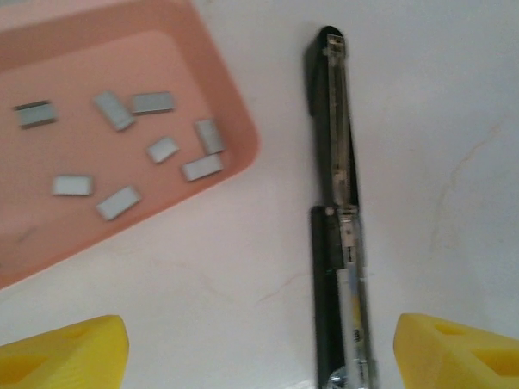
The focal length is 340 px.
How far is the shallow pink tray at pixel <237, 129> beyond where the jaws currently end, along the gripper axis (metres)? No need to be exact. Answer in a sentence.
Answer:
The remaining forward travel before the fingers are even with the shallow pink tray at pixel <237, 129> is 0.16 m.
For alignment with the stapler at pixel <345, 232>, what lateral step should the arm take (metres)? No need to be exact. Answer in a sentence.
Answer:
Lining my fingers up with the stapler at pixel <345, 232> takes a sideways move of 0.06 m to the right.
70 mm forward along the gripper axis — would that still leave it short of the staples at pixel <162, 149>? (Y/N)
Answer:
Y.
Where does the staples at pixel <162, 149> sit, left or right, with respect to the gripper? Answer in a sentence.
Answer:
In the photo, the staples at pixel <162, 149> is found to the left of the gripper.
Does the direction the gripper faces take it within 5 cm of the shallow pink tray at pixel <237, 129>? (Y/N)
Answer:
Y.
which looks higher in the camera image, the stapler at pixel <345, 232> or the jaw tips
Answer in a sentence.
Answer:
In the camera image, the stapler at pixel <345, 232> appears higher than the jaw tips.
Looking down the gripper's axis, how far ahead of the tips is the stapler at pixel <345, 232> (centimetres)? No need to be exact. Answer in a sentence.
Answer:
Looking down the gripper's axis, the fingertips are behind the stapler at pixel <345, 232> by 14 cm.
